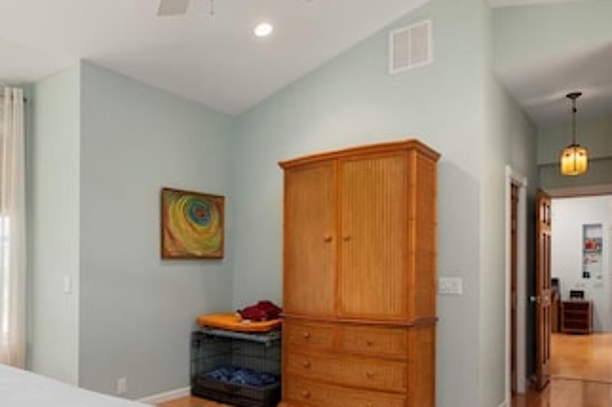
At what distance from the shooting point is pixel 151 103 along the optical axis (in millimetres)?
4438

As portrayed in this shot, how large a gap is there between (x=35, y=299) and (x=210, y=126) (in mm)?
2237

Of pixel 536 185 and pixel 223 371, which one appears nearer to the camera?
pixel 223 371

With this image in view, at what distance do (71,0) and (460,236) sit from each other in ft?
10.2

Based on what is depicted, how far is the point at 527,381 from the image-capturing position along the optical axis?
5256 millimetres

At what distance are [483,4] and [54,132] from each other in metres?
3.42

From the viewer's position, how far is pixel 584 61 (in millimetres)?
4208

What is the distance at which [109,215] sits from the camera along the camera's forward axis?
13.0 feet

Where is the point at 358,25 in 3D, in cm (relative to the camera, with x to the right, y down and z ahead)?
(39, -138, 433)

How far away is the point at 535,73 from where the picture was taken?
4399mm

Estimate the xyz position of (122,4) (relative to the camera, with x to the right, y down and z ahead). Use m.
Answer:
(-1.20, -1.27, 3.41)

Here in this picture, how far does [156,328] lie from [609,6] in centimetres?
411

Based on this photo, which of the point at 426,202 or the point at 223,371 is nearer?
the point at 426,202

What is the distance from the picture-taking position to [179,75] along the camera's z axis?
4384 millimetres

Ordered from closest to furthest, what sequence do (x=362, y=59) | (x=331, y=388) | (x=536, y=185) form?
(x=331, y=388)
(x=362, y=59)
(x=536, y=185)

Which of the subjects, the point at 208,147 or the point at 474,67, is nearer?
the point at 474,67

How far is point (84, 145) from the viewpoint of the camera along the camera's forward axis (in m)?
3.86

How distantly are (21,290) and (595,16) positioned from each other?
4.73m

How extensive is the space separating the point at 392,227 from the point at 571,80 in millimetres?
2161

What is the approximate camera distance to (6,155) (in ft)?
13.4

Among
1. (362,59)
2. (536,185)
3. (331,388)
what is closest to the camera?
(331,388)

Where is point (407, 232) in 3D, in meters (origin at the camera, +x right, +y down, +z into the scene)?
(0.67, 0.22, 3.59)

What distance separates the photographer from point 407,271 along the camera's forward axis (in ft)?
11.7
